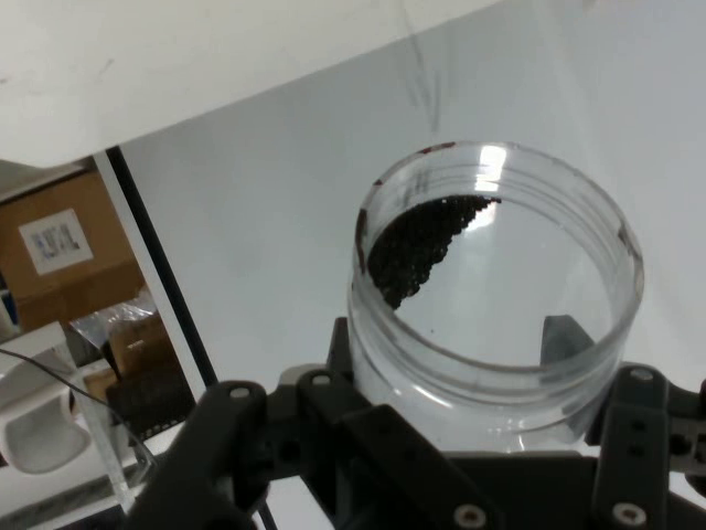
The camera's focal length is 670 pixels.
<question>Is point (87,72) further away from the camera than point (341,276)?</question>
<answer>no</answer>
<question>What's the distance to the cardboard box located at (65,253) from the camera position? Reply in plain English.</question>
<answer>I'd estimate 1158 millimeters.</answer>
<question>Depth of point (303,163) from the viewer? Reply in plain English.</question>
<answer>It's roughly 1040 millimeters from the lens.</answer>
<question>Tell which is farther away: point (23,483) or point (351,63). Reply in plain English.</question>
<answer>That would be point (23,483).</answer>
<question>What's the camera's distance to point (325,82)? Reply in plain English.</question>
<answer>That's 1035 millimeters.</answer>
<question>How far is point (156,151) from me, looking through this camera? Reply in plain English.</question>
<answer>The camera is 1051 millimeters from point (156,151).</answer>
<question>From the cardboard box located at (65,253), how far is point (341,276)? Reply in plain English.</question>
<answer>Roughly 490 millimeters in a straight line.</answer>
